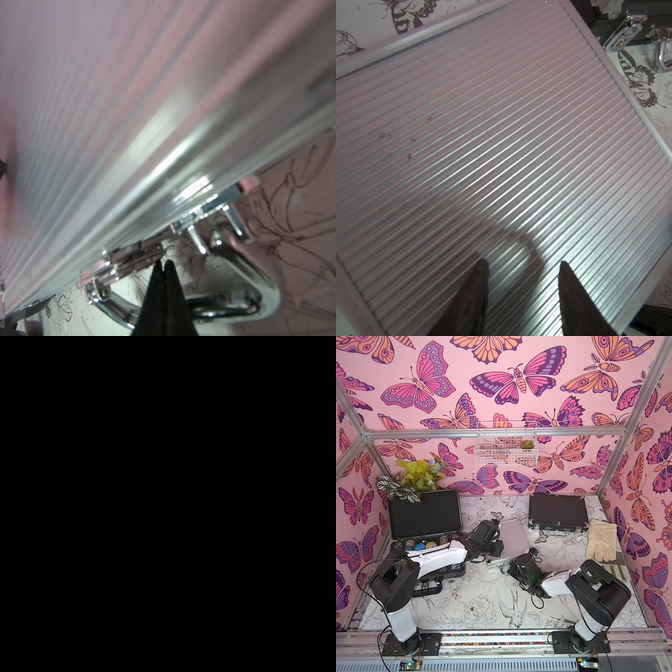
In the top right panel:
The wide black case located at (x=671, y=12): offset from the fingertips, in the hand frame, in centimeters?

right by 15.2 cm / up by 13.2 cm / forward by 17.7 cm

